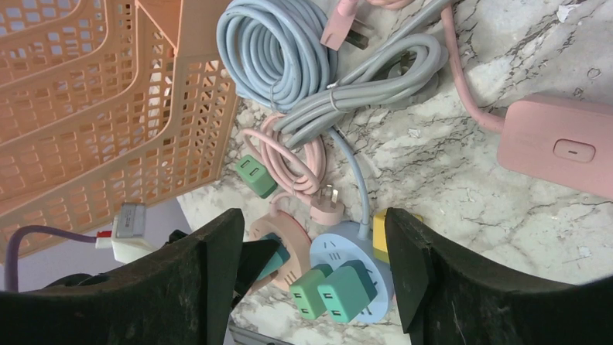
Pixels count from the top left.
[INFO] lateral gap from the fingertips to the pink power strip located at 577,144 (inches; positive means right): 5
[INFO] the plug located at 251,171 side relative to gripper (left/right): left
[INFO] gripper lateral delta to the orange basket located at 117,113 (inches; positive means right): -10
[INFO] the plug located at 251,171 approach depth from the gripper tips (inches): 7
